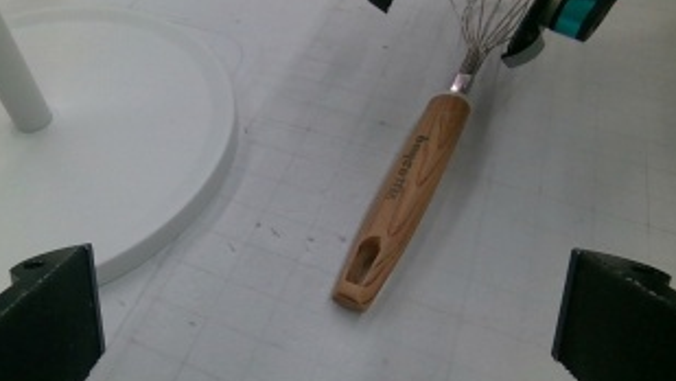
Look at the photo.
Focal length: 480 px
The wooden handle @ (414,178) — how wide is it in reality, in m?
0.021
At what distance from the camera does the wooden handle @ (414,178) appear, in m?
0.208
